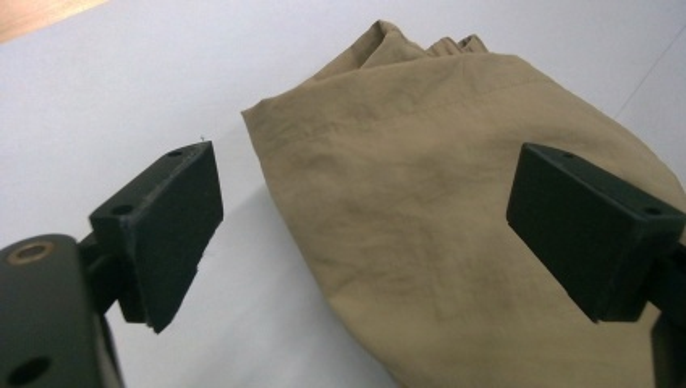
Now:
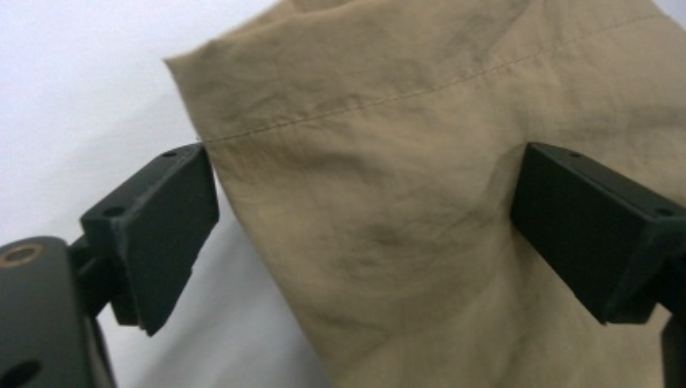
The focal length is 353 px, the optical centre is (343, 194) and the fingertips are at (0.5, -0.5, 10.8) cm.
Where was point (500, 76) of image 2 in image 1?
[437, 112]
